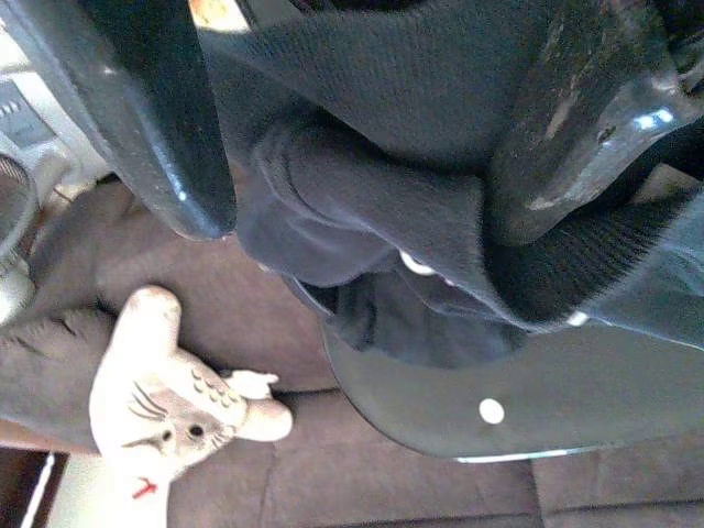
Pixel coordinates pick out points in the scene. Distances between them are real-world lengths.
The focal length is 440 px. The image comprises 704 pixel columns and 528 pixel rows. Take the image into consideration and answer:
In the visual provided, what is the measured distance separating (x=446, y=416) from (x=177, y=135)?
405 millimetres

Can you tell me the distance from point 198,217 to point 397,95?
47 mm

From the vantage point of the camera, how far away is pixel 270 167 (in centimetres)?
11.7

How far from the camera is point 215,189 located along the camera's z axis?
8.5 cm

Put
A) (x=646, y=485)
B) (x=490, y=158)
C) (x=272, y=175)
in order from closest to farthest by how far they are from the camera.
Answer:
(x=490, y=158) < (x=272, y=175) < (x=646, y=485)

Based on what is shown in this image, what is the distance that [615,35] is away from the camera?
58 mm

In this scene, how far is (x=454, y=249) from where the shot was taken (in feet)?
0.311

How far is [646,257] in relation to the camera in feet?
0.306

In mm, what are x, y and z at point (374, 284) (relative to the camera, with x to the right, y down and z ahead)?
(16, 11, 315)

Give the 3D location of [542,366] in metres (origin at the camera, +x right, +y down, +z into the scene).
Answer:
(0.171, 0.088, 0.393)

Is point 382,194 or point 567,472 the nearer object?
point 382,194

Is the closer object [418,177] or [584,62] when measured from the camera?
[584,62]

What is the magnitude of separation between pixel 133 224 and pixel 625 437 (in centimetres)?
78.0

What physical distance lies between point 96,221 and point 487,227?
2.996ft

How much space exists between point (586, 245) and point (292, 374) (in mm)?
856

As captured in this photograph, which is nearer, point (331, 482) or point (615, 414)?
point (615, 414)

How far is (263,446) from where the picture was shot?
0.983 m

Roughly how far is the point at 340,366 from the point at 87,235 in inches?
24.73

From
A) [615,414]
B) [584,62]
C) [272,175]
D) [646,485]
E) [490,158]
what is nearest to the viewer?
[584,62]

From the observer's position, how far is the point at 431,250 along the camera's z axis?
3.90 inches

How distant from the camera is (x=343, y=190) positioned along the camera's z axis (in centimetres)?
10.9

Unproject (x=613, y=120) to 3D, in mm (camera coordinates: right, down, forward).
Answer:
(37, -21, 61)

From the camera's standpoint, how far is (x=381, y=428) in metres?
0.444
